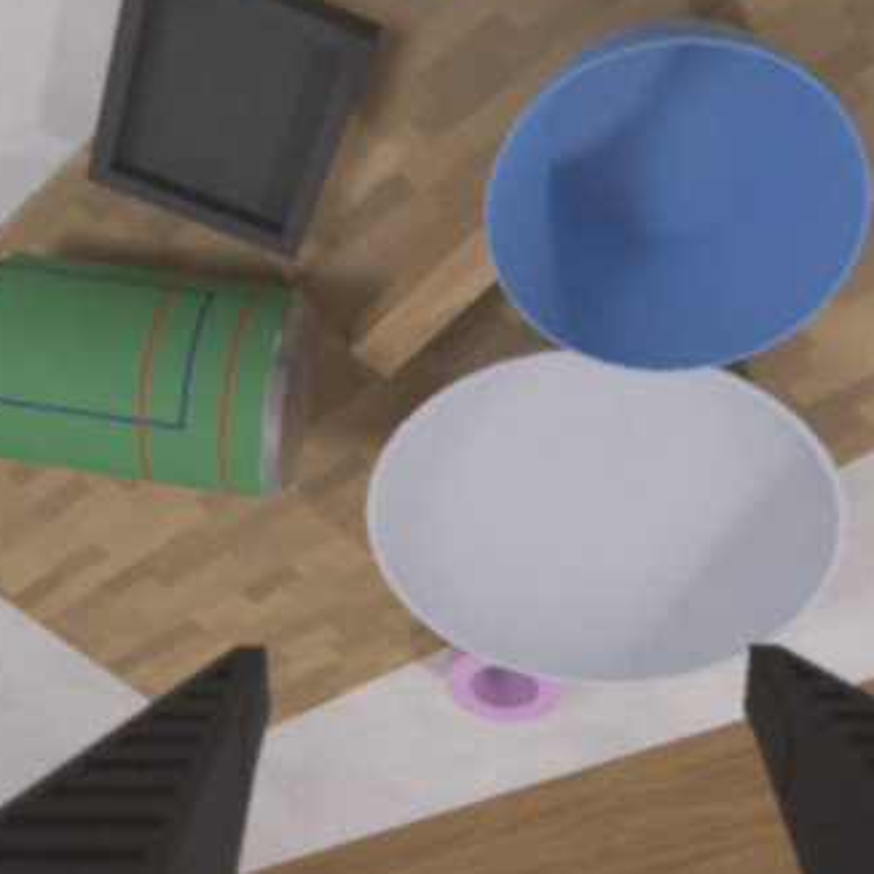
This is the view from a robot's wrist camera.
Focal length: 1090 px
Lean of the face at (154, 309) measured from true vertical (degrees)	13
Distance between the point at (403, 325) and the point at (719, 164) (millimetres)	116
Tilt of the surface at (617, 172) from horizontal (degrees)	0
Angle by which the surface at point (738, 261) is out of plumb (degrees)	17
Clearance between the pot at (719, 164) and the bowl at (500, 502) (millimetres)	8
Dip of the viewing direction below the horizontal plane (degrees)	49
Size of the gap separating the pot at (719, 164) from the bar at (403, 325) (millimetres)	10
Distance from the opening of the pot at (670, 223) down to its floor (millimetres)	56
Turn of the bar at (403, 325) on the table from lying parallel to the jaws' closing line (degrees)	49
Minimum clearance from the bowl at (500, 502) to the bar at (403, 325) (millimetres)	16
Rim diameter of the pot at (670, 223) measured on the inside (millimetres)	100
